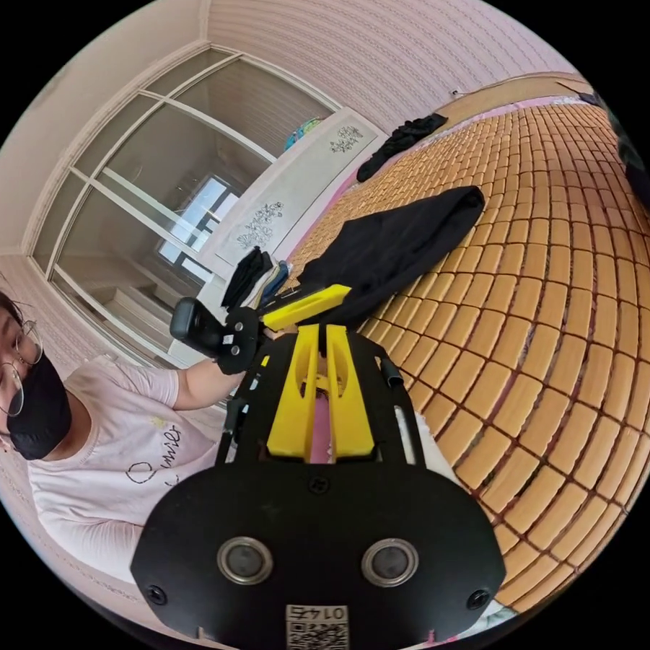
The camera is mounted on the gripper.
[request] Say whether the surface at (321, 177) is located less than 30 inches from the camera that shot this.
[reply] no
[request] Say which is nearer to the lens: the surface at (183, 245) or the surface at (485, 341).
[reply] the surface at (485, 341)
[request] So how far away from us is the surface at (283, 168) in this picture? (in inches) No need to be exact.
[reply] about 47 inches
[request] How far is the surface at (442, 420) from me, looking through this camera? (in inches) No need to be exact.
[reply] about 6 inches
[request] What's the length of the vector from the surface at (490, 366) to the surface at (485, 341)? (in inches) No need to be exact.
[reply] about 1 inch
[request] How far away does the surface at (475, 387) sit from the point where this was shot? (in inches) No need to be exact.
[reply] about 6 inches
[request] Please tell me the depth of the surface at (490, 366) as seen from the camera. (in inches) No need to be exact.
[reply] about 5 inches
